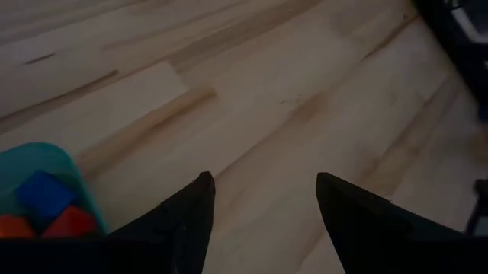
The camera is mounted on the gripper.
Query: With the camera turning rightward, would whatever is at the centre of the current view leave the shot later or earlier than the red block at (x=75, y=224)?
Result: later
Query: Suppose the red block at (x=75, y=224) moved straight down the image without any sideways drift. Would it end up in the left half of the frame?
Result: yes
Query: Of the two upright gridlines in a rule-of-thirds overlay, which one, right or left, is more distant from the small square orange block at (x=16, y=228)?
Result: right
Query: Because of the teal bin at (x=33, y=157), which side of the frame is the risky lane, right or left?
Result: left
Query: Because of the teal bin at (x=33, y=157), which side of the frame is the risky lane, right or left?
Result: left
Query: Scanning sideways across the image, starting from which edge, right or left, would the blue block at (x=43, y=193) turn up sooner?
Result: left
